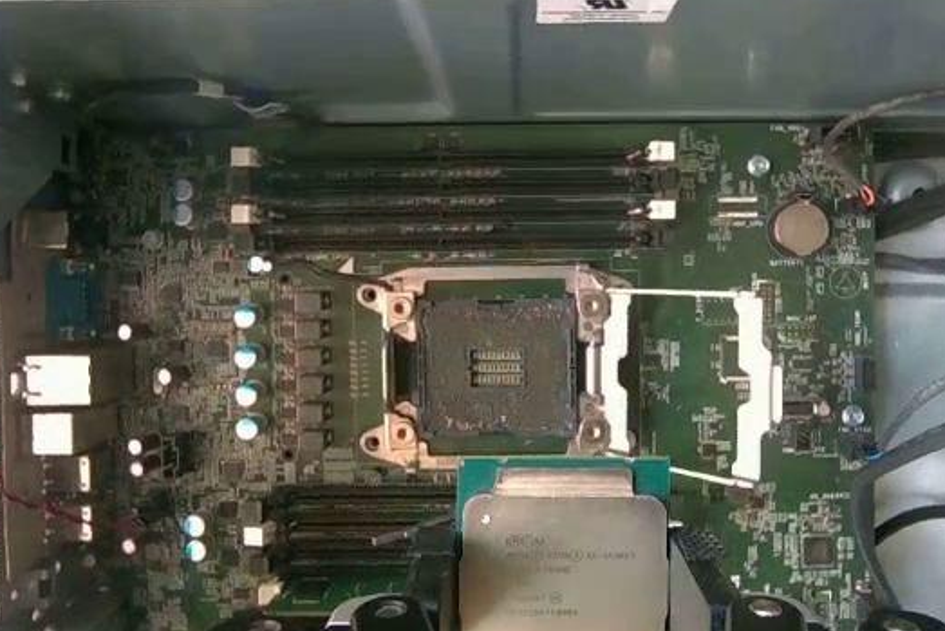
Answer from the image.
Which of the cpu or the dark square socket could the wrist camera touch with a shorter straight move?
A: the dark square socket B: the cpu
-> B
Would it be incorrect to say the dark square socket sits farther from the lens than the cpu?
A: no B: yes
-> A
